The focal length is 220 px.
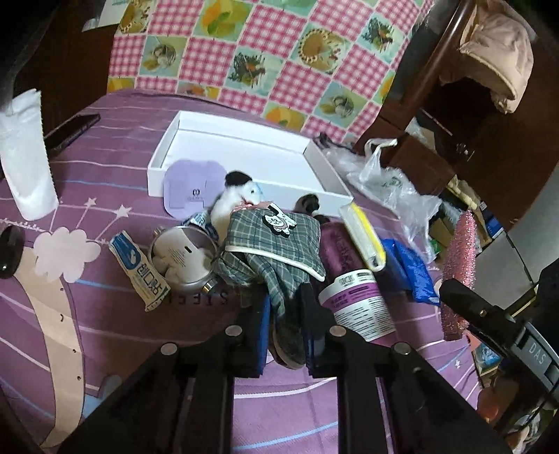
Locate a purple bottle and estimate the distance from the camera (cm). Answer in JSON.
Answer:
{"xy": [353, 290], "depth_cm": 16.1}

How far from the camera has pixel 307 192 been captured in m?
0.260

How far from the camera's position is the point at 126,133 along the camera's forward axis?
0.868 ft

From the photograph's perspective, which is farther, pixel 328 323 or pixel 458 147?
pixel 458 147

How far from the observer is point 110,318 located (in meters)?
0.113

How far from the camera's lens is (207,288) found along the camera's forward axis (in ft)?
0.518

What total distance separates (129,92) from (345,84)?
567mm

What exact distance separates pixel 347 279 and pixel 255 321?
104 mm

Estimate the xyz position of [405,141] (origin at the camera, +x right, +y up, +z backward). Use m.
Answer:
(0.396, 0.304, -0.572)

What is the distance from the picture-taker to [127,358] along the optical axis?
102mm

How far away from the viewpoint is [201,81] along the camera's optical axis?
40.5 centimetres

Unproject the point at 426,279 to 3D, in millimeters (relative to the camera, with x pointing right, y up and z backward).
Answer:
(245, -77, -304)

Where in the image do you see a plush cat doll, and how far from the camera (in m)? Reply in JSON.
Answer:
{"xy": [276, 241], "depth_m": 0.125}

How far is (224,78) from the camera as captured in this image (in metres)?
0.409

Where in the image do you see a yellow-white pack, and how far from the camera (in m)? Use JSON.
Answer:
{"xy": [363, 237], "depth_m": 0.183}

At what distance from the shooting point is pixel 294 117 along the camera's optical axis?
521 millimetres

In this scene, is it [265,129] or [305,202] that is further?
[265,129]

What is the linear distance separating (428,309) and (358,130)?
0.516 metres

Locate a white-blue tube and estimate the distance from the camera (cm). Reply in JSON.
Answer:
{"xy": [139, 269], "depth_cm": 14.1}

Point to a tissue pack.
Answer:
[28,157]

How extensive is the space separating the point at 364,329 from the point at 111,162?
350 mm

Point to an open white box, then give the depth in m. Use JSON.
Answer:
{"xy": [241, 129], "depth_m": 0.355}

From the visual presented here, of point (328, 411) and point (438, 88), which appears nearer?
point (328, 411)
